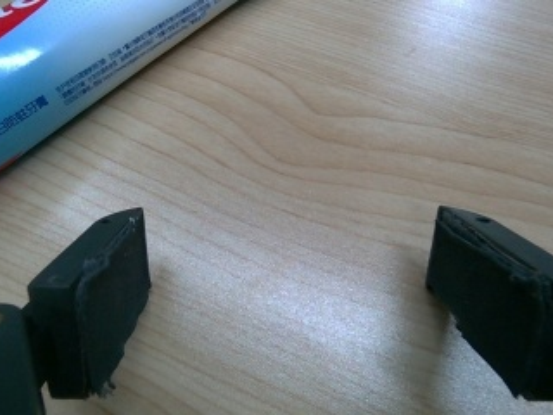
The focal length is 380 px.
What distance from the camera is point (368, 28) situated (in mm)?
160

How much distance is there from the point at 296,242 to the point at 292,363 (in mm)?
34

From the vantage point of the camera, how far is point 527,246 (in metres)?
0.072

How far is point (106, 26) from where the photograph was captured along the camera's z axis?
0.389ft

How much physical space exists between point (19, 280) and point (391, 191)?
115 mm

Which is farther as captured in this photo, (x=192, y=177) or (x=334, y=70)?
(x=334, y=70)

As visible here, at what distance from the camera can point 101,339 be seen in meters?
0.062

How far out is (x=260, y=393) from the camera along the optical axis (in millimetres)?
93

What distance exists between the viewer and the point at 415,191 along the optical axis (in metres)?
0.122

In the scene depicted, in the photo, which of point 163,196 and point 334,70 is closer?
point 163,196

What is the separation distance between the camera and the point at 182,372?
0.094m

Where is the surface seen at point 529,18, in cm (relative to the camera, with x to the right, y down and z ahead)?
(10.8, -8.1, 16.5)

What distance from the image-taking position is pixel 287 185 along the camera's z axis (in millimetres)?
121

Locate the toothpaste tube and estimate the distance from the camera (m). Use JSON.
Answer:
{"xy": [19, 78], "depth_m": 0.103}

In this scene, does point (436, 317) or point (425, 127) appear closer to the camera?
point (436, 317)

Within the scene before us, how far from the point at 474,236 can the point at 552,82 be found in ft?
0.357

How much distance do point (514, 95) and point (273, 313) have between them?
0.121m

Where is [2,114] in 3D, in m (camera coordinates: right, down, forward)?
(-0.078, -0.026, 0.102)
